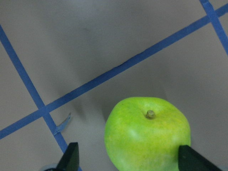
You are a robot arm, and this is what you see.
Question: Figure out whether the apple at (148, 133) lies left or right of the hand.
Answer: Right for the apple at (148, 133).

